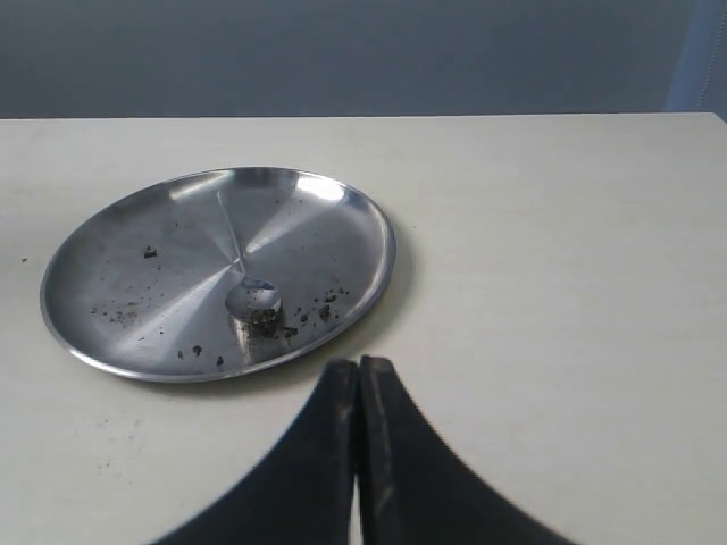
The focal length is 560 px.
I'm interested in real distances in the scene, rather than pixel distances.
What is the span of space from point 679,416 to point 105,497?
30.5cm

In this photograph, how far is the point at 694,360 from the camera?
13.34 inches

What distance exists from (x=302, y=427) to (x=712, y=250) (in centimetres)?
43.3

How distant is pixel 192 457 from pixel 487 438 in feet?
0.517

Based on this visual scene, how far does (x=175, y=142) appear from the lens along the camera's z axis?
0.610 metres

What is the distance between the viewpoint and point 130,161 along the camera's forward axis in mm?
576

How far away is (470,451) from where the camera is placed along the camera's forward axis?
296 mm

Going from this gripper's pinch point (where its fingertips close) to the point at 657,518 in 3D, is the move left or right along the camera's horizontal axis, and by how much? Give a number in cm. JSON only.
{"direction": "right", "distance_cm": 13.9}

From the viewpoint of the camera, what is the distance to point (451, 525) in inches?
2.47

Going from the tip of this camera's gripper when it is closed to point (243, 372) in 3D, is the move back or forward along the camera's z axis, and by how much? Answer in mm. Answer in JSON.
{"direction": "forward", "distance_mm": 205}

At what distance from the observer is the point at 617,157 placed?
544 millimetres

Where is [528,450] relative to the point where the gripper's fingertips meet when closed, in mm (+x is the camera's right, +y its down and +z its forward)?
(88, 72, 175)

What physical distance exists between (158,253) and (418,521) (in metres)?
0.412

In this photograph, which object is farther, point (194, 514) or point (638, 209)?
point (638, 209)

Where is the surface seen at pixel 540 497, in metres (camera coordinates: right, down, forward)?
(0.087, 0.120, 0.275)

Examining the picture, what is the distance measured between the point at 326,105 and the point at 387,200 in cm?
40.4

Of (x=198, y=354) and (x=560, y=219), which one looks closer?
(x=198, y=354)

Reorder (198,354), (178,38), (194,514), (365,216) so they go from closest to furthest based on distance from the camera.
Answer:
1. (194,514)
2. (198,354)
3. (365,216)
4. (178,38)

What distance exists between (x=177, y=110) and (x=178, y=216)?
467 millimetres

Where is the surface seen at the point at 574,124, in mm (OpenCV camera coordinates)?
(227, -136, 605)

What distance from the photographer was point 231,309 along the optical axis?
0.376m

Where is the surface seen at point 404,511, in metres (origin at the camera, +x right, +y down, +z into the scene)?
(0.005, 0.030, 0.066)

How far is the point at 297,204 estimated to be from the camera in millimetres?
485

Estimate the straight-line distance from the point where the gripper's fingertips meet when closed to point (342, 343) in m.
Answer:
0.242

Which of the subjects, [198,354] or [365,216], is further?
[365,216]

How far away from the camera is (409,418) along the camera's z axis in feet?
0.297

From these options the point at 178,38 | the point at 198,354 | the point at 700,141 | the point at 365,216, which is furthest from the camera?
the point at 178,38
